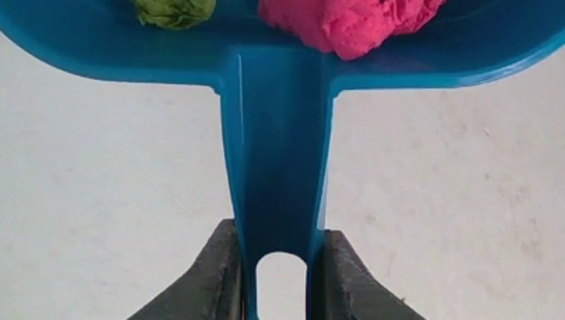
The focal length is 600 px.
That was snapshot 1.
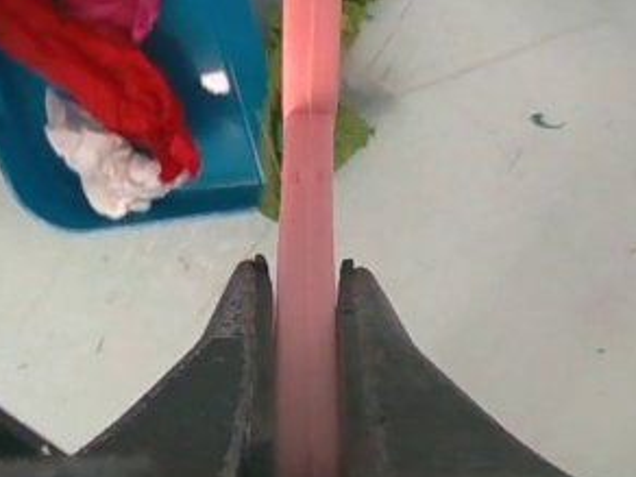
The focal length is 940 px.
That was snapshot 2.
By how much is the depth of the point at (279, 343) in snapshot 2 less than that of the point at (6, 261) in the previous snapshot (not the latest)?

10 in.

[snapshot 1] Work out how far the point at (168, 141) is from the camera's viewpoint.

Approximately 15 in.

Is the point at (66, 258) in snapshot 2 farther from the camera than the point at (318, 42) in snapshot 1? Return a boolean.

True

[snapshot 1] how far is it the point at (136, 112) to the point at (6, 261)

Approximately 5 in.

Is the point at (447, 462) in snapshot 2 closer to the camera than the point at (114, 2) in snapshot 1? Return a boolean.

True

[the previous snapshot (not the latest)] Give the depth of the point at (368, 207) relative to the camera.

Approximately 15 in.

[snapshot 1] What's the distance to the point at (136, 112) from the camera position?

Approximately 15 in.

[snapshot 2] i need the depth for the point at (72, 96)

Approximately 14 in.

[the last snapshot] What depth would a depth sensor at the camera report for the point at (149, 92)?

Approximately 14 in.

